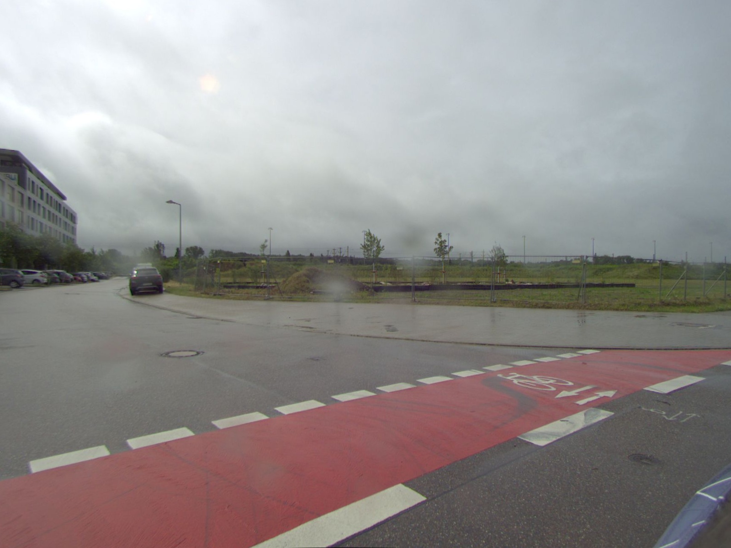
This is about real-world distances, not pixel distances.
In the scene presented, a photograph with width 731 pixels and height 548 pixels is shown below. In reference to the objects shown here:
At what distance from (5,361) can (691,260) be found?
25.0m

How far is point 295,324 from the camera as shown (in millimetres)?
13685

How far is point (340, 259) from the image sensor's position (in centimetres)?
2046

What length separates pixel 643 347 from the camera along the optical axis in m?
9.08

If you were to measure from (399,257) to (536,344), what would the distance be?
11282 millimetres

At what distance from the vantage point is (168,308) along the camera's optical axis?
18.7 metres

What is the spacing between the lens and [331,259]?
808 inches

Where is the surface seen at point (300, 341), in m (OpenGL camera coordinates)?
(-1.39, -1.39, -9.63)

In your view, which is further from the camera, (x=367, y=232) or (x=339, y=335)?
(x=367, y=232)

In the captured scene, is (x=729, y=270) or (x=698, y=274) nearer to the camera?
(x=698, y=274)

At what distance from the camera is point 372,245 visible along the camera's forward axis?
5177 cm

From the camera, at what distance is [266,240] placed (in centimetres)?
5443

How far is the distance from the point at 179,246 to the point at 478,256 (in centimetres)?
2963

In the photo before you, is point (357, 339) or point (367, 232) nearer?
point (357, 339)

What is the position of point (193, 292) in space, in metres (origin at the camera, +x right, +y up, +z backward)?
(-9.51, -1.01, -24.66)

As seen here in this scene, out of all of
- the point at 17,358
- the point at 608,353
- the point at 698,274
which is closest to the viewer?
the point at 17,358

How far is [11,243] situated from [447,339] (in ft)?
143

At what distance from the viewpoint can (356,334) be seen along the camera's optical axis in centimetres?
1121

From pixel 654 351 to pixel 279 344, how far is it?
23.1 ft

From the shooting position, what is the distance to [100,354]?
7.48 metres

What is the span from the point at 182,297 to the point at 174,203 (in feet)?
65.3

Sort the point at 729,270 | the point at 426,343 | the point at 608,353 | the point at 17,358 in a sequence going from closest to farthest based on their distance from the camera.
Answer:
the point at 17,358
the point at 608,353
the point at 426,343
the point at 729,270

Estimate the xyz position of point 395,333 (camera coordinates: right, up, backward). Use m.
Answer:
(0.73, -1.38, -11.09)
